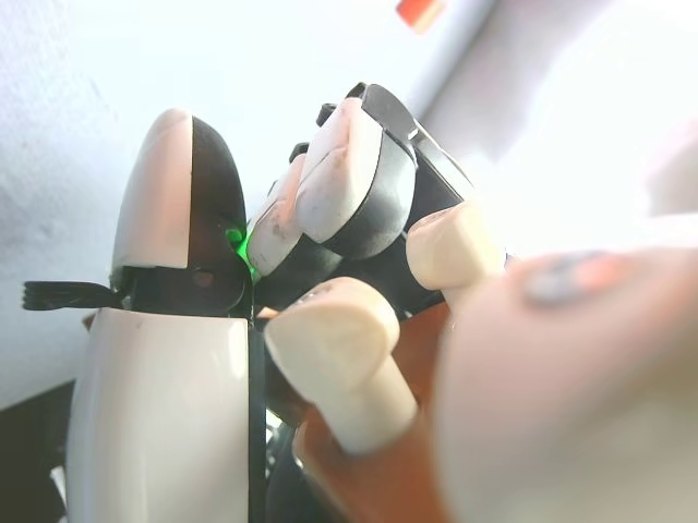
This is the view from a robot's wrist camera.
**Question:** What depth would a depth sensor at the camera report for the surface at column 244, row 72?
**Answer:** 0.251 metres

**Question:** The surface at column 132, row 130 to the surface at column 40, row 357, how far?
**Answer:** 0.402 metres

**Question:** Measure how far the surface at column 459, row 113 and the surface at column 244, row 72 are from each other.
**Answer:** 0.245 metres

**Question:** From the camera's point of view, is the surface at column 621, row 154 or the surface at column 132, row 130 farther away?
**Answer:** the surface at column 621, row 154

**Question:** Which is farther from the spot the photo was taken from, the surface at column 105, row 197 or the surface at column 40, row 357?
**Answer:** the surface at column 40, row 357

